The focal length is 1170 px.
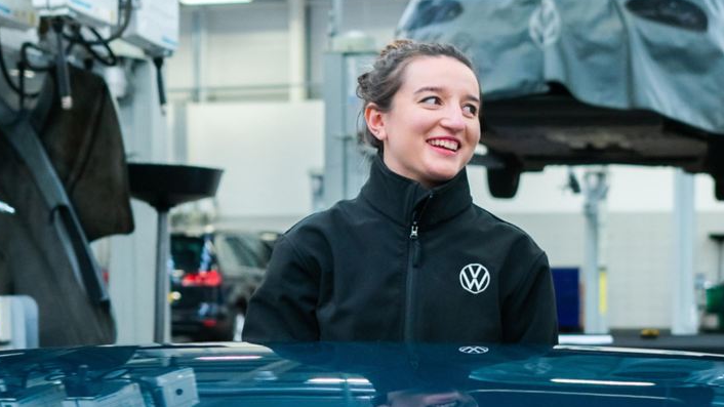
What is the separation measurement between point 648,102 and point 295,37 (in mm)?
16696

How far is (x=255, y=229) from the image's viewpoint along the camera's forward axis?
20593mm

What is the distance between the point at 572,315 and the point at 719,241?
2.75 meters

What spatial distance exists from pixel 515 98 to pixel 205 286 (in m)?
7.84

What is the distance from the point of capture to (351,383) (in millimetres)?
1205

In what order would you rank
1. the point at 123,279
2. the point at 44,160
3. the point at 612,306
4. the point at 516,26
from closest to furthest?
1. the point at 44,160
2. the point at 516,26
3. the point at 123,279
4. the point at 612,306

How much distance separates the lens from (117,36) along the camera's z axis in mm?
4459

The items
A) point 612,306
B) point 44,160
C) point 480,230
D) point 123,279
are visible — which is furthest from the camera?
point 612,306

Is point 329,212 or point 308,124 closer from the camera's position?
point 329,212

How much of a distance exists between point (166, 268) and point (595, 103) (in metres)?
1.99

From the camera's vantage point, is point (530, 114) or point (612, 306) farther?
point (612, 306)

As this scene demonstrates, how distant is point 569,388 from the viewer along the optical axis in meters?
1.20

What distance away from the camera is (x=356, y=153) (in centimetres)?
619

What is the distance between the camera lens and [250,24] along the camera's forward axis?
21752 millimetres

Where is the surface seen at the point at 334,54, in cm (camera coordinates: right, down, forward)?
(-15, -82, 641)

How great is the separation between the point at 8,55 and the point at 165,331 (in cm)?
135

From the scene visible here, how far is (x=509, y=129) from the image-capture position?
596cm

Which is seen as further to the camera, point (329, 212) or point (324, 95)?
point (324, 95)

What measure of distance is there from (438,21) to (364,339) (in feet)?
12.3

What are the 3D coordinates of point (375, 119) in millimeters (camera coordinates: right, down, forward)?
(25, -153, 2124)

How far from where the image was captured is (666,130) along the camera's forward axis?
5791 mm

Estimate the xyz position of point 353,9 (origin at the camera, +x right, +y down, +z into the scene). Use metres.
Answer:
(-0.16, -3.58, 21.55)

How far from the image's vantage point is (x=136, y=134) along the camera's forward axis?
5.88 metres
